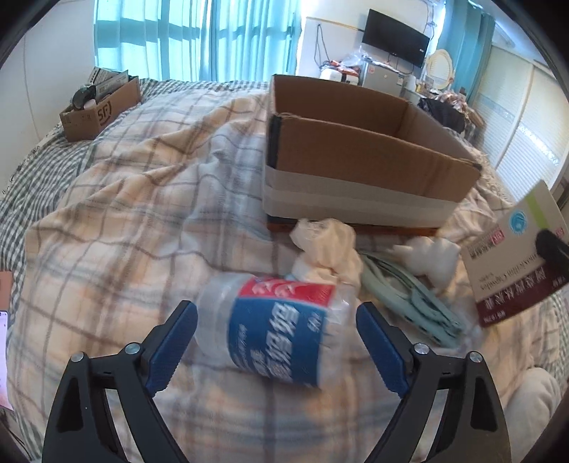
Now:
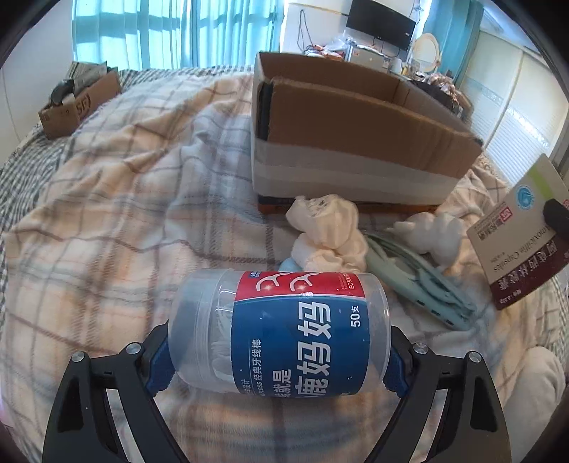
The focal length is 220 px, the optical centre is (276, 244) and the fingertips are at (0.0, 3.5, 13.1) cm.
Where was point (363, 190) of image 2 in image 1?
[364, 213]
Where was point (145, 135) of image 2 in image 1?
[165, 149]
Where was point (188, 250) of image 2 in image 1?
[201, 260]
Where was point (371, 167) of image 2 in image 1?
[370, 193]
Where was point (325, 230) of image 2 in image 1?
[321, 251]
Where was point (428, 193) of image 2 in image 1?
[427, 216]
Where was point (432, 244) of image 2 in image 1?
[428, 267]
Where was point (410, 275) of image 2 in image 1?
[402, 294]
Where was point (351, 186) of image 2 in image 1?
[352, 209]
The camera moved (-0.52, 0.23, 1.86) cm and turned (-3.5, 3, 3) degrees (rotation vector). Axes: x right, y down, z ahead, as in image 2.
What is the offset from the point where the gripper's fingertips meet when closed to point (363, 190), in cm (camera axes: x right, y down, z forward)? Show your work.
Same point in image 1: (364, 213)
Lens distortion: too large to triangulate
Depth by eye ≈ 16.6 cm
Right of the camera ≈ 7.2 cm
Down from the camera ≈ -4.4 cm
Offset = (right, down, depth) - fingertips = (7.2, -4.4, 16.6) - (0.0, 3.5, 13.1) = (7.2, -7.9, 3.5) cm
If I closed now, would that point be between the fingertips? no
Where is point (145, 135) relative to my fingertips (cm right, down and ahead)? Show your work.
Same point in image 1: (165, 149)
Lens distortion: too large to triangulate
Depth by eye ≈ 21.6 cm
Right of the camera ≈ -16.5 cm
Down from the camera ≈ -13.6 cm
Offset = (right, down, depth) - fingertips = (-16.5, -13.6, 21.6) - (0.0, 3.5, 13.1) = (-16.5, -17.1, 8.5) cm
If I closed now, would that point be between the fingertips? no
